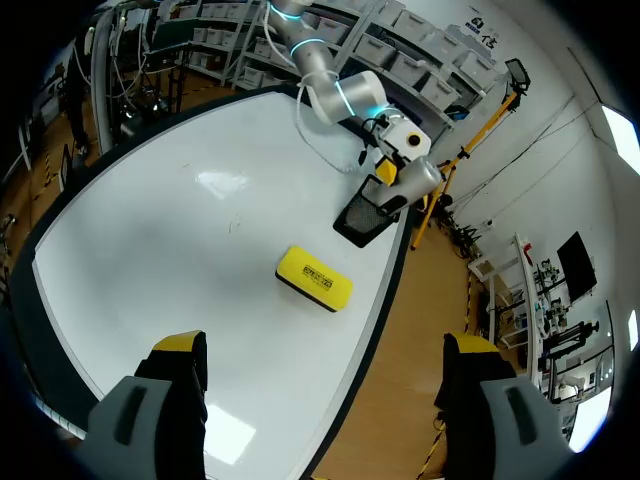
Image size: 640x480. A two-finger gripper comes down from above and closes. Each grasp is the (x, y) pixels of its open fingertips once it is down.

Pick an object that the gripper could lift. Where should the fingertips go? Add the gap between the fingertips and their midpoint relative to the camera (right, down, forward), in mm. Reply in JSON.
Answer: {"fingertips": [[286, 296], [314, 254]], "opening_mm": 85, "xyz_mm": [-35, 43, 308]}

